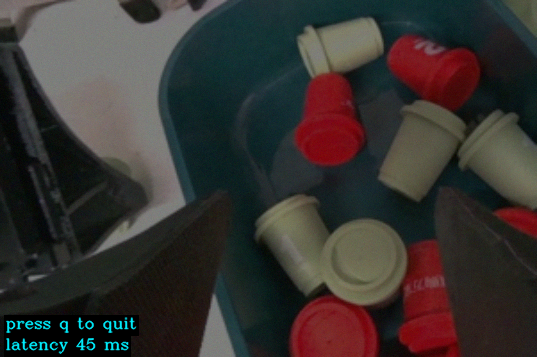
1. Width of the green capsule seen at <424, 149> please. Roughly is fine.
3cm.
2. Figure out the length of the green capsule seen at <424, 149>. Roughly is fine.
5cm.
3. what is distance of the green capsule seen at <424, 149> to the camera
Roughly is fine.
25cm.
